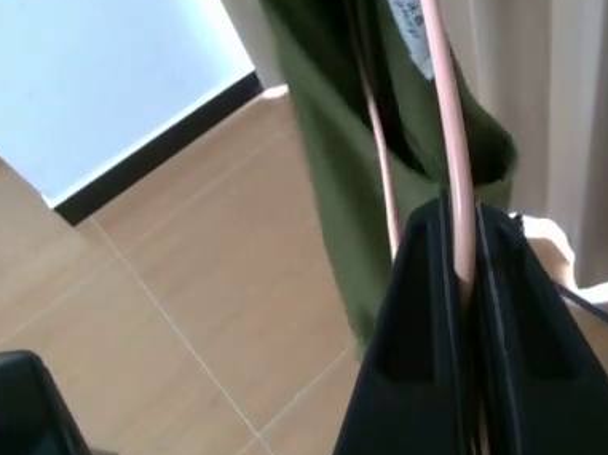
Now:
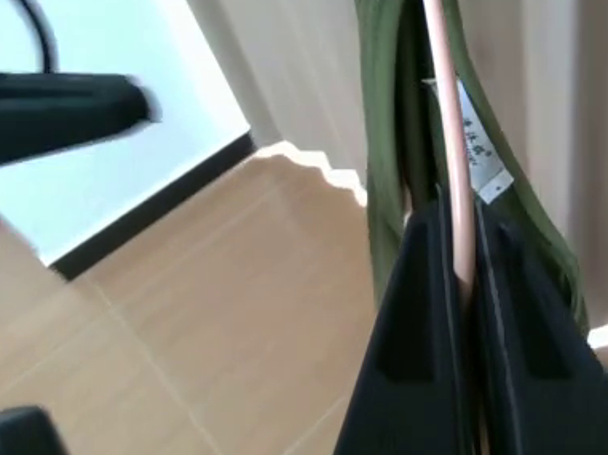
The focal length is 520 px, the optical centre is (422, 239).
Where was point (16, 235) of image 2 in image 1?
[19, 178]
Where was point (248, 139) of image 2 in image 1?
[254, 79]
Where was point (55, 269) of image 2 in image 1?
[59, 212]
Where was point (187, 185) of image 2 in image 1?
[191, 128]
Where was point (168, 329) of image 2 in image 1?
[174, 274]
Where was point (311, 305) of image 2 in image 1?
[319, 252]
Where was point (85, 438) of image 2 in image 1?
[95, 380]
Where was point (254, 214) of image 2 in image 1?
[260, 158]
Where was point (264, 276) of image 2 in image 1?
[270, 222]
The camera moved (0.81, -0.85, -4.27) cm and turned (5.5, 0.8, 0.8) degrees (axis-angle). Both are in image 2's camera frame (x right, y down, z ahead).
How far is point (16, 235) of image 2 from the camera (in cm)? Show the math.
In image 1: (19, 178)
Lens distortion: too large to triangulate
Depth by eye: about 193.5 cm
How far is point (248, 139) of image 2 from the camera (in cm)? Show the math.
In image 1: (254, 79)
Lens distortion: small
With the camera's turn undone = (254, 79) rotated by (-5.5, -0.8, -0.8) degrees = (248, 134)
Parallax in y = 134 - 139 = -5 px, too small to triangulate
Depth by eye: about 193.2 cm
